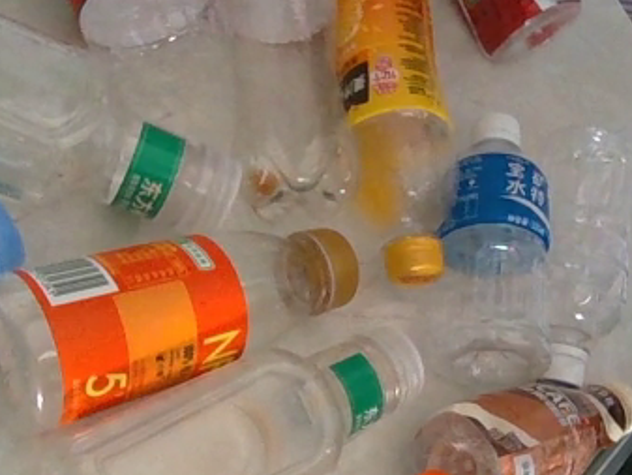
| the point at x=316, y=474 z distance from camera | 295mm |
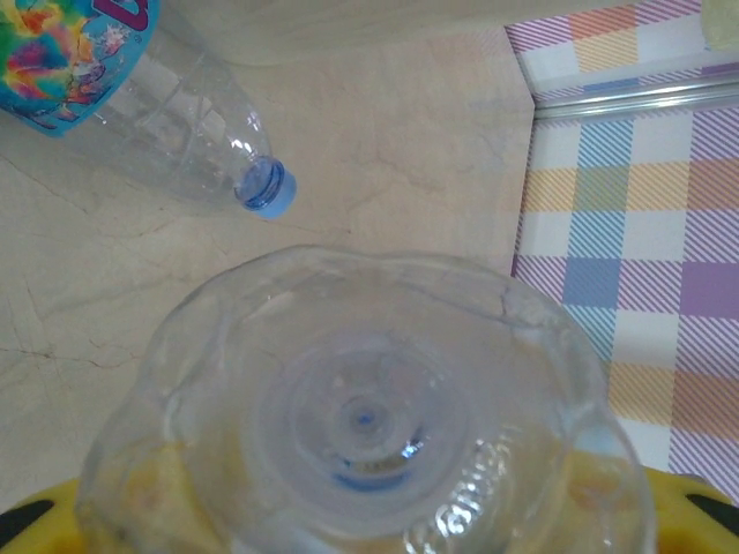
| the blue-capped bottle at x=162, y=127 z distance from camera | 238mm |
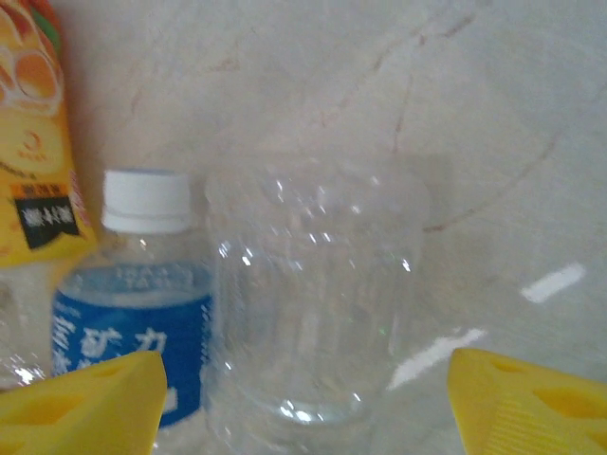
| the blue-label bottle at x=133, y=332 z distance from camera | 118mm |
